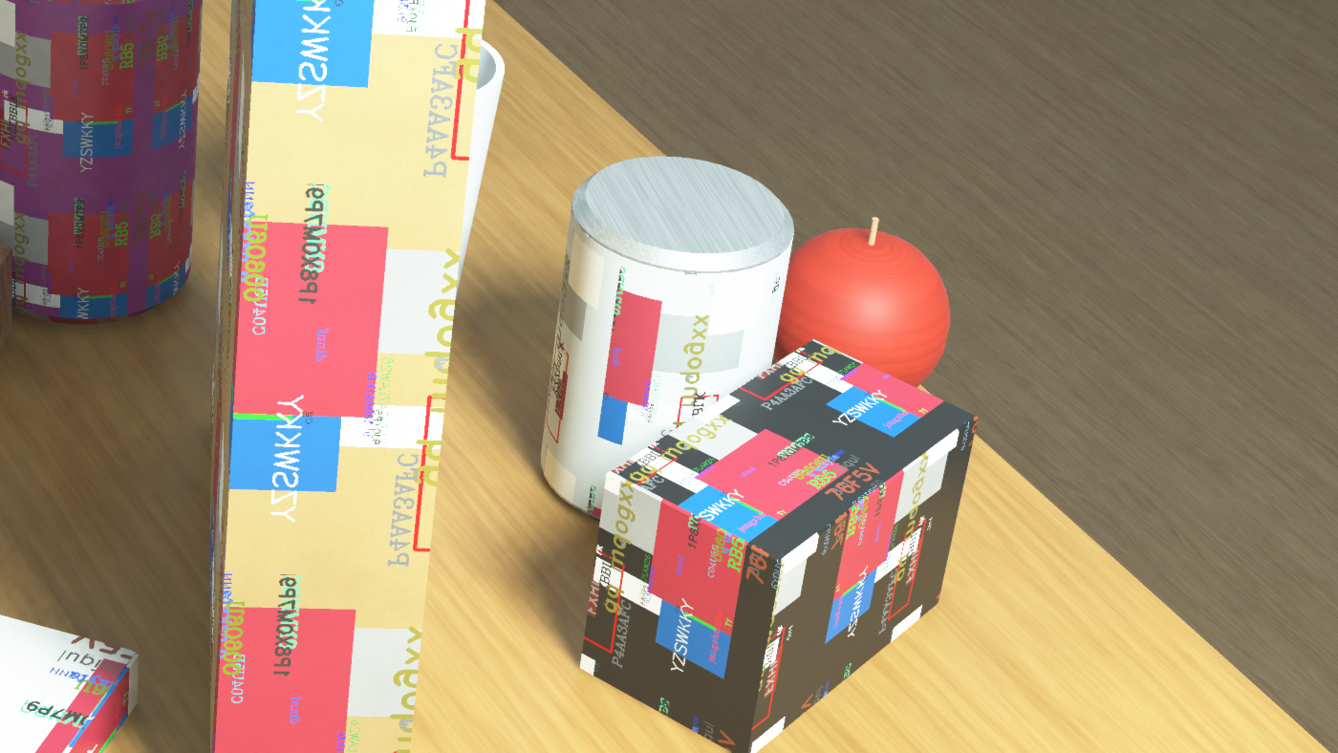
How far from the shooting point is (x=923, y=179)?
9.544 ft

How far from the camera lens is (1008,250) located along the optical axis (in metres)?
2.803

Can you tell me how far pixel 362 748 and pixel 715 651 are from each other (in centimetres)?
11.8

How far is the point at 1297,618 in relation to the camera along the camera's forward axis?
2.334m

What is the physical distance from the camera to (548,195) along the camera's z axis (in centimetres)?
118.2

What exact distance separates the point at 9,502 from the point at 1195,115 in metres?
2.321

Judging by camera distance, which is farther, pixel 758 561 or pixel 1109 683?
pixel 1109 683

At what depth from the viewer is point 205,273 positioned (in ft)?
3.594

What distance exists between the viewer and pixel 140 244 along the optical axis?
3.414 ft

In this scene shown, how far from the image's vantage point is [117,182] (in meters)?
1.021

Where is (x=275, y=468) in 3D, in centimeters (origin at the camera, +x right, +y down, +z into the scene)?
(-10.4, 2.4, 76.7)

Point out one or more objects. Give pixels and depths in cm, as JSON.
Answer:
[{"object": "can", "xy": [658, 311], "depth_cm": 93.6}]

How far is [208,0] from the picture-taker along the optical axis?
51.08 inches

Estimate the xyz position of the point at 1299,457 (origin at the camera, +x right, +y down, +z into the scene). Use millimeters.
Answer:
(553, 71, 2546)

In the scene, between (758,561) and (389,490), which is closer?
(389,490)

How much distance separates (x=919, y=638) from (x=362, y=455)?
25.7 cm

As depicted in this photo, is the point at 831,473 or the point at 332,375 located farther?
the point at 831,473

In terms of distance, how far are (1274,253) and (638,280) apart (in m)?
2.030
